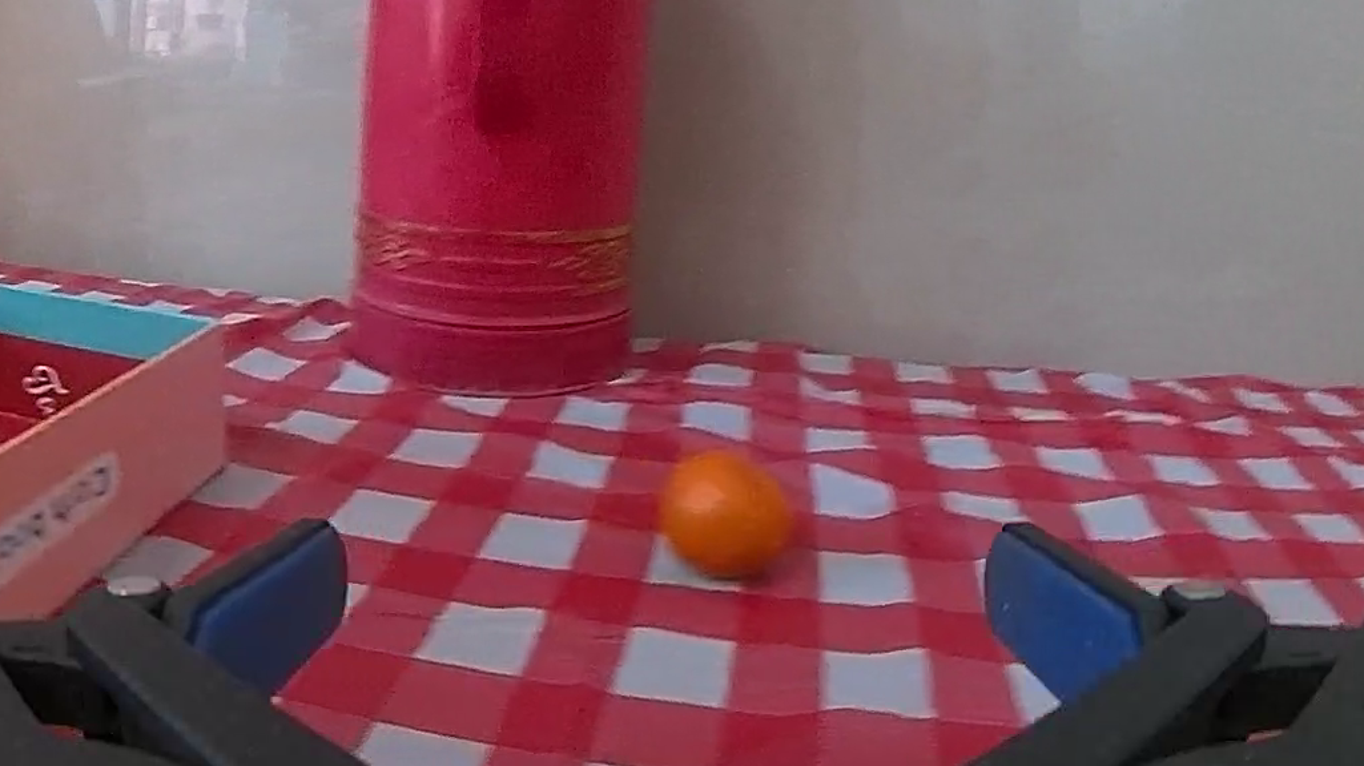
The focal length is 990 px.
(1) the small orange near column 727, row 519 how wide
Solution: 4.2 centimetres.
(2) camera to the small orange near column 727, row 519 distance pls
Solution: 29.6 centimetres.
